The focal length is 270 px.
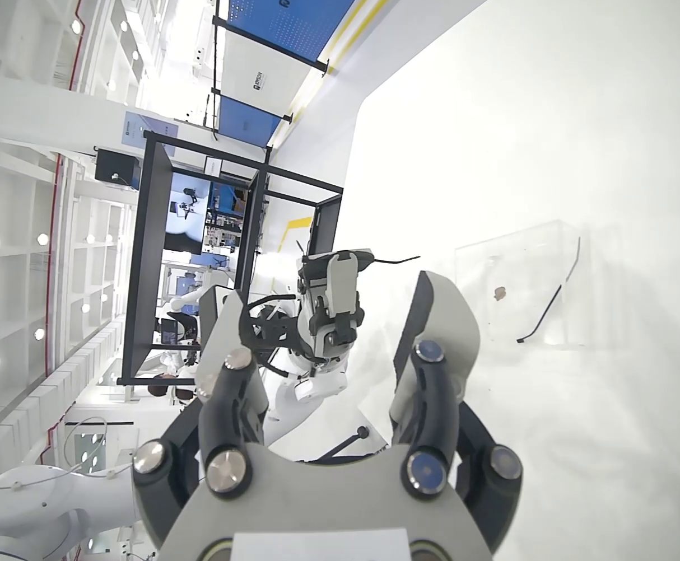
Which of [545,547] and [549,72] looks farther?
[549,72]

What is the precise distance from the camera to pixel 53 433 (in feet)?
11.758

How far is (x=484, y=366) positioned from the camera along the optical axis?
27.2cm

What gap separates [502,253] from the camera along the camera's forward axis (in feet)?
0.881

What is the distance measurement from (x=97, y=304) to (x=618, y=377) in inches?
249.47

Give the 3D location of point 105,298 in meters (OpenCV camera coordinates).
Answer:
(-4.245, 0.349, 4.701)

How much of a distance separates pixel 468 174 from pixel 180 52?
18.280ft

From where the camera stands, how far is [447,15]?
1205mm

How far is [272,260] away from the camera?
3080mm

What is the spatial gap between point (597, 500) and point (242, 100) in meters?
3.789

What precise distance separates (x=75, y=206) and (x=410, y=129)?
5.345 metres

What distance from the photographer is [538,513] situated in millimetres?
210

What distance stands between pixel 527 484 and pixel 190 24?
5.598m

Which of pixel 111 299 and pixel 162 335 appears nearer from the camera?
pixel 162 335

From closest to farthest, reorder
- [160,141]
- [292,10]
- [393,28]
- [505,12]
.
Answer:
[505,12], [160,141], [393,28], [292,10]

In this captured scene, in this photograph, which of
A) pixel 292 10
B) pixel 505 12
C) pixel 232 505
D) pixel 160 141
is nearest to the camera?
pixel 232 505

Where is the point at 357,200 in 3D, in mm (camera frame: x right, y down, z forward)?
(33, -160, 549)

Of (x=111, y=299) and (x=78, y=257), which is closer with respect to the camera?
(x=78, y=257)

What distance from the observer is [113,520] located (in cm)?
38.9

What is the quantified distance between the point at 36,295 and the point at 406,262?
5325mm

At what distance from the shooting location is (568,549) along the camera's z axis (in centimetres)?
18.4

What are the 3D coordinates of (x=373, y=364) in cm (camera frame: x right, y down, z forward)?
(5.1, 13.7, 43.8)

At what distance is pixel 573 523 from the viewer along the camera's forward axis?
18.5 cm
